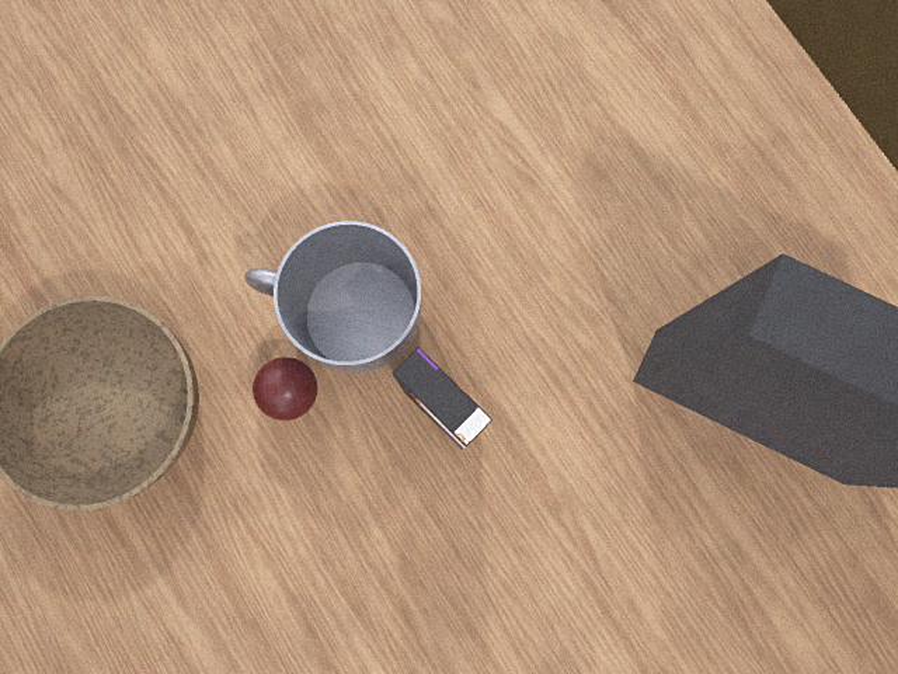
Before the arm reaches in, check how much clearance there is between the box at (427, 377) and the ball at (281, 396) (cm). 5.7 cm
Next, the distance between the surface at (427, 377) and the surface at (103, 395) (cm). 25.6 cm
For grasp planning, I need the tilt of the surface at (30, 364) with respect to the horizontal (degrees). 71°
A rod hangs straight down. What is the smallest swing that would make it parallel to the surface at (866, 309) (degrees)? 90°
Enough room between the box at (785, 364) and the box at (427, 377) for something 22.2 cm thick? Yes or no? no
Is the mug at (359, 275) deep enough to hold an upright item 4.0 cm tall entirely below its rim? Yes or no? yes
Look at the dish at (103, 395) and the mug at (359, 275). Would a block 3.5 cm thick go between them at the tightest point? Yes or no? yes
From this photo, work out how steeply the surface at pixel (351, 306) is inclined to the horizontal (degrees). 0°
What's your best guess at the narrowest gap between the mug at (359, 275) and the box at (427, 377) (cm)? 1.6 cm
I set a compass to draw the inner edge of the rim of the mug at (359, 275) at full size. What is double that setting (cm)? 8.6 cm
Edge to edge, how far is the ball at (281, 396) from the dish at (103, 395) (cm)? 3.5 cm
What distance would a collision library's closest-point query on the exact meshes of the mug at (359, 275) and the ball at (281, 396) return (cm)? 0.8 cm
